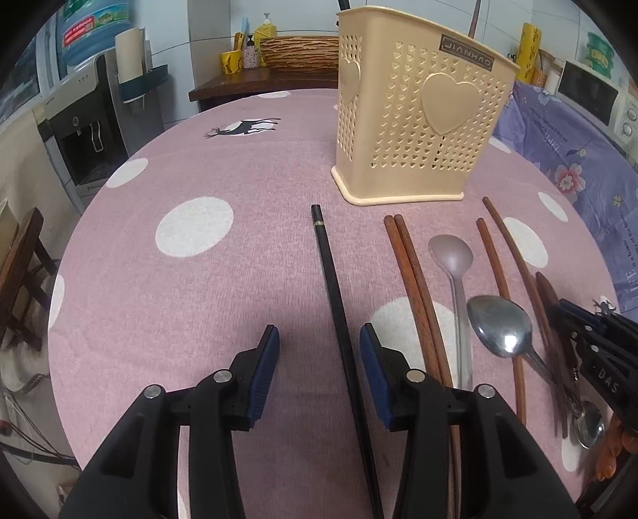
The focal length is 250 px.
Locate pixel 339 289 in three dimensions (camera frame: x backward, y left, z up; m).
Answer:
(-0.149, -0.012, -0.013)

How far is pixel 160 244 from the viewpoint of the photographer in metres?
0.16

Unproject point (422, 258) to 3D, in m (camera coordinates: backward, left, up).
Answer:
(-0.166, -0.074, 0.006)

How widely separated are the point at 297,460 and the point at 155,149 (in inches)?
15.63

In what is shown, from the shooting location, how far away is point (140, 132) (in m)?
0.55

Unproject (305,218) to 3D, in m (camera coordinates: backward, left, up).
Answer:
(-0.184, 0.011, 0.037)

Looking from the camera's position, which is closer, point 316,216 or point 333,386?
point 333,386

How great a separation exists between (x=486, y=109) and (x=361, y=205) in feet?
0.46

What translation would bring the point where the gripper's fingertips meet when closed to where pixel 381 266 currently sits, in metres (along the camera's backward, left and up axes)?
(-0.029, -0.042, 0.035)

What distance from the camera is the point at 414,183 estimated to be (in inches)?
7.49

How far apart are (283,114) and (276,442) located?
40.4 centimetres

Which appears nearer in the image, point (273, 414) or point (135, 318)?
point (273, 414)

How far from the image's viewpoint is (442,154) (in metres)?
0.17

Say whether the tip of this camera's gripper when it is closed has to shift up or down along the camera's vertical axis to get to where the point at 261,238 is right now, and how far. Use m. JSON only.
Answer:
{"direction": "up", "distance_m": 0.056}

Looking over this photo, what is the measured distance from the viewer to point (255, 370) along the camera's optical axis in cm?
8.2

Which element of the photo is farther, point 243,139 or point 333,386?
point 243,139

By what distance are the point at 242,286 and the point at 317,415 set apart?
0.285 feet

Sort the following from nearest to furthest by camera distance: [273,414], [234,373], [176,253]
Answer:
[234,373] → [273,414] → [176,253]

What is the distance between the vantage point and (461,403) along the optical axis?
61mm

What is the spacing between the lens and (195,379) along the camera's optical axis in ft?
0.36

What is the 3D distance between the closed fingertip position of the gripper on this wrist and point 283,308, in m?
0.03

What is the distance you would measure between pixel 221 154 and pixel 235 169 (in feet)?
0.16

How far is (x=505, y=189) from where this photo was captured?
0.815 feet

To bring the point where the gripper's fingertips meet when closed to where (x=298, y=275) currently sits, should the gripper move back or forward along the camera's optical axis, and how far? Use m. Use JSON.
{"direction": "forward", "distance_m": 0.023}

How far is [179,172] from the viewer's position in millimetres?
227

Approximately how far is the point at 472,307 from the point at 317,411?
0.382 feet

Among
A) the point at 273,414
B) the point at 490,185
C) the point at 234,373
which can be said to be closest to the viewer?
the point at 234,373
